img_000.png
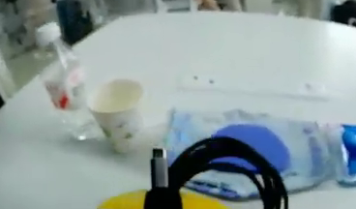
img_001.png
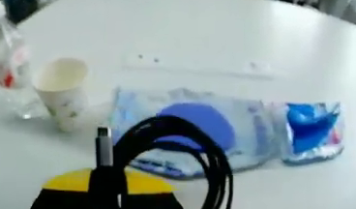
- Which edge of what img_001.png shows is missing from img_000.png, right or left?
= right
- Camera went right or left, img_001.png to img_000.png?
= left
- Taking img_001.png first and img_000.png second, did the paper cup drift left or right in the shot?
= right
